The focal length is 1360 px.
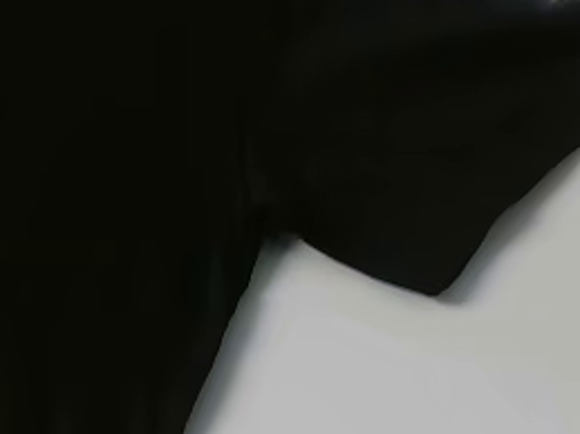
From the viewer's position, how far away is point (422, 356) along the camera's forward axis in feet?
1.462

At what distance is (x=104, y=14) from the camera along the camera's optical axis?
1.786ft

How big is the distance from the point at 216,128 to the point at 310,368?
0.111 m

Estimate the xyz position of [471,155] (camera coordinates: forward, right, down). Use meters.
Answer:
(0.500, 0.067, -0.023)

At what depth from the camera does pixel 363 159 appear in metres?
0.499

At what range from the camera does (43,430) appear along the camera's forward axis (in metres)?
0.433

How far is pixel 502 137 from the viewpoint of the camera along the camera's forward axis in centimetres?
50.5

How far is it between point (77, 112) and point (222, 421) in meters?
0.142

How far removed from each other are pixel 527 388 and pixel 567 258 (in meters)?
0.056

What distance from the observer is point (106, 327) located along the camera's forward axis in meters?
0.456

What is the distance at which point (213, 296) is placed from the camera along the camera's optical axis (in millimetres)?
464

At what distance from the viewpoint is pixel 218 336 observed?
45.4 cm

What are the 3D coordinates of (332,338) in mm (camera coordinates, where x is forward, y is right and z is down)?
(451, 14, 40)

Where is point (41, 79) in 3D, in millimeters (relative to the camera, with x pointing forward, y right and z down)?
(523, -93, -52)

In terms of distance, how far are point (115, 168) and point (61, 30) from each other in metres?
0.074

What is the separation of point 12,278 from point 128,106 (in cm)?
8.5

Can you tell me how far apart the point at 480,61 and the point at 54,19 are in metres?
0.167

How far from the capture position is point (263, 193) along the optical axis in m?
0.489
